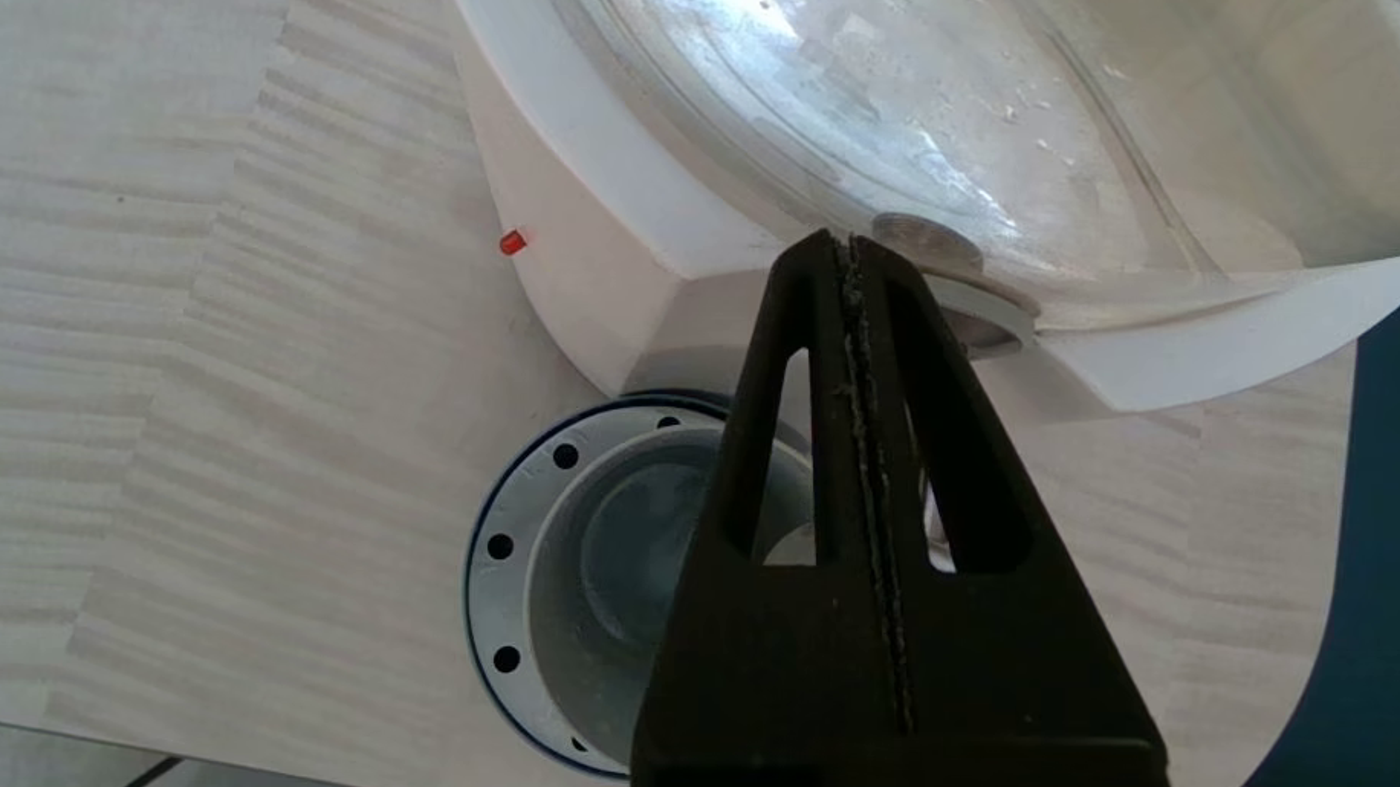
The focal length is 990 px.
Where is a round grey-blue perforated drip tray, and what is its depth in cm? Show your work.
Position in the image: (595, 505)
Edge pixels: (525, 734), (624, 399)
Size in the image = √((624 - 525)² + (734 - 399)²) = 349 px
Actual size ≈ 10.7 cm
Depth = focal length × actual size / size in the image = 990 × 10.7 / 349 = 30.4 cm
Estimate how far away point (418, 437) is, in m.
0.358
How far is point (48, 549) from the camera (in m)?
0.331
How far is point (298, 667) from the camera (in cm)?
33.9
